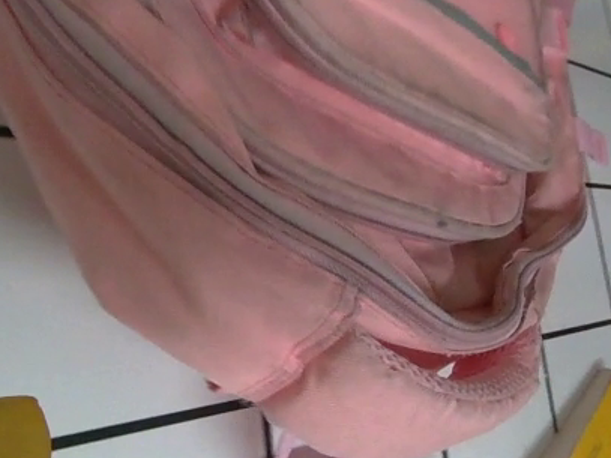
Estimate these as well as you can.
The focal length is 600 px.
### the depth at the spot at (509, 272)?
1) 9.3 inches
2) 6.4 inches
1

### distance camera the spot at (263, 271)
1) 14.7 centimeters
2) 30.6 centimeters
1

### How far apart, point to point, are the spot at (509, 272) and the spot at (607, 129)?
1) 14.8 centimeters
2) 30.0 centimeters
2

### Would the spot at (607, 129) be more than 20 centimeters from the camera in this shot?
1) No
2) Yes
2

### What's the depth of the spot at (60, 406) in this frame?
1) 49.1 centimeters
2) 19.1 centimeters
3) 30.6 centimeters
2

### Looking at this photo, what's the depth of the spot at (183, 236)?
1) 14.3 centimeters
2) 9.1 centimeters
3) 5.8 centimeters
1

